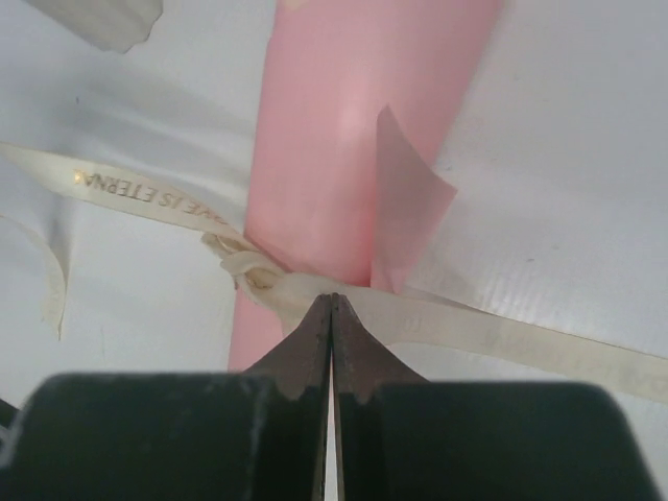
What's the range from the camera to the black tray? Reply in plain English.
I don't see any black tray in this image.

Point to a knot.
(252, 273)

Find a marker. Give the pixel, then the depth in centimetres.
I don't see any marker in this image.

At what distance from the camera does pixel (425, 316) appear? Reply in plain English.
26.1 cm from the camera.

